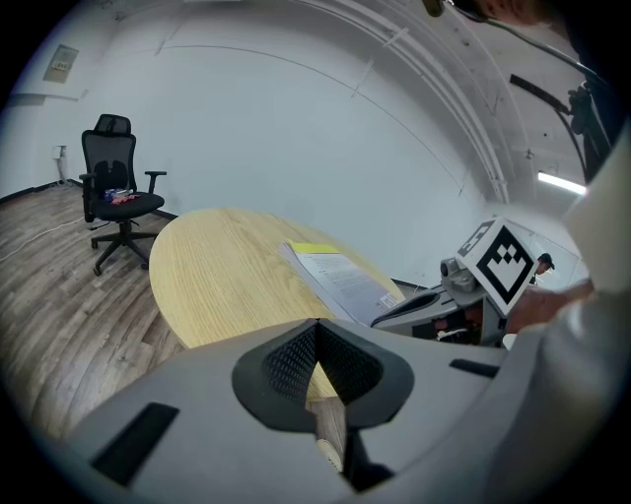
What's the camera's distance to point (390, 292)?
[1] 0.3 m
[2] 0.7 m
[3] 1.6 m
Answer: [1]
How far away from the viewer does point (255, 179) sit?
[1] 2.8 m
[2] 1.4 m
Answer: [2]
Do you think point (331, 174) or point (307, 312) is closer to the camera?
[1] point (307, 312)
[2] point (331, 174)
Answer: [1]
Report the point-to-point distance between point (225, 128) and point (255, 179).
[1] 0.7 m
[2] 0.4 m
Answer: [1]
